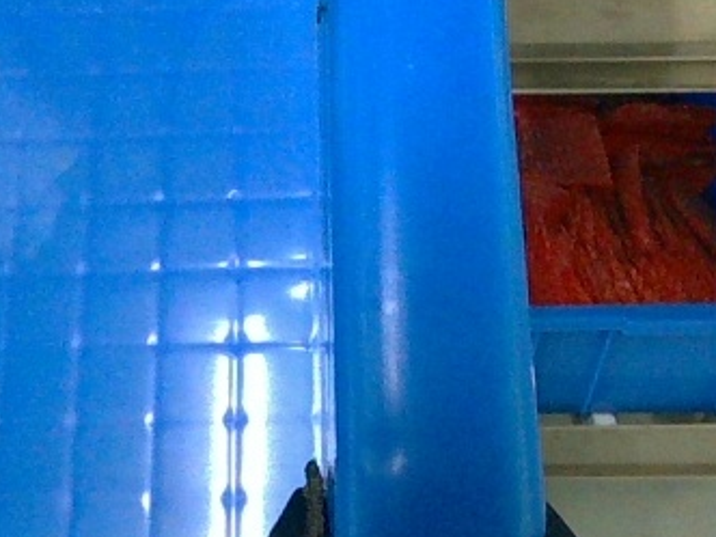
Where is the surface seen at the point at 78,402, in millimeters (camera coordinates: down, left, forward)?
(35, 74, 223)

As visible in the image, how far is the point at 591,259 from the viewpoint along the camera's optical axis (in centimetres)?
90.2

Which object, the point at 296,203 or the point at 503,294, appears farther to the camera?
the point at 296,203

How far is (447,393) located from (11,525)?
7.02 inches

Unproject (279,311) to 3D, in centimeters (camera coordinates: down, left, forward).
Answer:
(1.2, 2.2, 23.6)

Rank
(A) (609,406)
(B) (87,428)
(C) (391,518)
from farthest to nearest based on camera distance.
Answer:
(A) (609,406), (B) (87,428), (C) (391,518)

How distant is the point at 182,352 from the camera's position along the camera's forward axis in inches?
8.99

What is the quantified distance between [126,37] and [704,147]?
809 mm

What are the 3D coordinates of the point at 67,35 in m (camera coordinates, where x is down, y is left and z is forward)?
(-0.071, 0.088, 0.260)

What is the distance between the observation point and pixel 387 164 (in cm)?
7.9

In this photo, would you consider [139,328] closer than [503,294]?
No

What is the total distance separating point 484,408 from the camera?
7.3 centimetres

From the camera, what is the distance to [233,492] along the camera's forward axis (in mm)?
219

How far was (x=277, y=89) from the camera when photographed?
0.26 m

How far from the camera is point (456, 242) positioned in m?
0.08

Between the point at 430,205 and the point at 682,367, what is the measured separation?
84.7 cm

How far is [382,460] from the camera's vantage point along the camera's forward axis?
0.07 metres

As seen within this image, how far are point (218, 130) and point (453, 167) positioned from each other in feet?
0.60

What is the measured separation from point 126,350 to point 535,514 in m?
0.17

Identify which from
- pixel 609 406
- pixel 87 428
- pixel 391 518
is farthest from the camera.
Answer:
pixel 609 406

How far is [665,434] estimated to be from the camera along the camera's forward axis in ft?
2.97

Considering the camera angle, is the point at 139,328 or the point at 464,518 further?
the point at 139,328

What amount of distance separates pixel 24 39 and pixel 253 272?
103 mm
